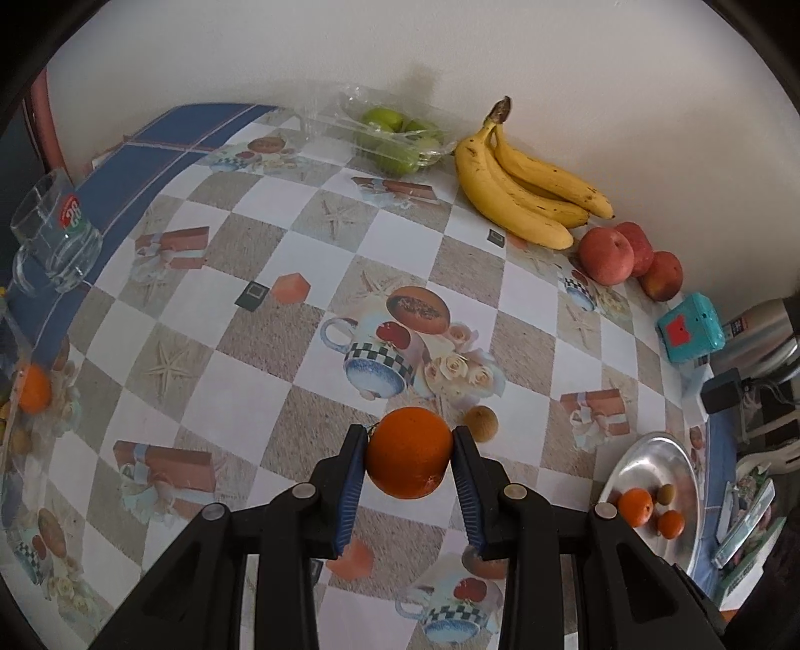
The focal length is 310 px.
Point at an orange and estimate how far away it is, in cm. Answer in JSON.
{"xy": [409, 448], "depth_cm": 10.0}
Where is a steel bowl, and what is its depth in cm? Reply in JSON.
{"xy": [656, 461], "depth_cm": 23.8}
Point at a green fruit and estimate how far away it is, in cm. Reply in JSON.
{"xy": [384, 118], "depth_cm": 31.1}
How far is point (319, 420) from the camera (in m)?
0.197
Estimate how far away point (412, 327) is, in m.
0.239
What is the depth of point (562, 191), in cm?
30.1
